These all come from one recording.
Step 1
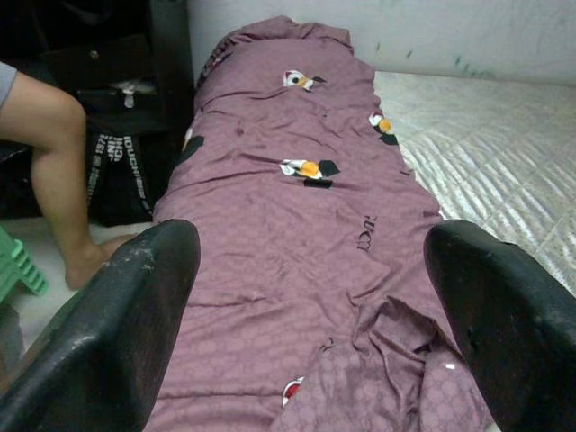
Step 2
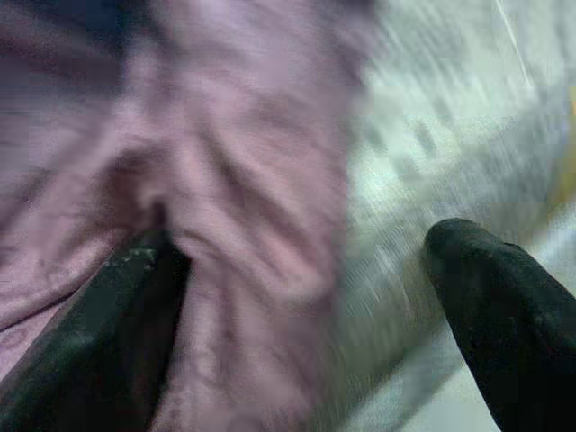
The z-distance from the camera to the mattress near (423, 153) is 11.3 cm.
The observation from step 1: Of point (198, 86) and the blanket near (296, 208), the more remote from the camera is point (198, 86).
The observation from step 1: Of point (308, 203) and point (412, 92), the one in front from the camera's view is point (308, 203).
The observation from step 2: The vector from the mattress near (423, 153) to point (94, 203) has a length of 9.2 cm.
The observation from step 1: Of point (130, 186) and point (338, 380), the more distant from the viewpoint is point (130, 186).
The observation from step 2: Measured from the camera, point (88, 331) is 5.6 cm away.
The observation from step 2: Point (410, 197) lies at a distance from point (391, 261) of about 2.0 cm.
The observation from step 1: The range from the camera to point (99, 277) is 6.6 cm.
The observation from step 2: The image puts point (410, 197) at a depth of 10.9 cm.
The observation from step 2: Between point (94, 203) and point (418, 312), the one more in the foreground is point (94, 203).
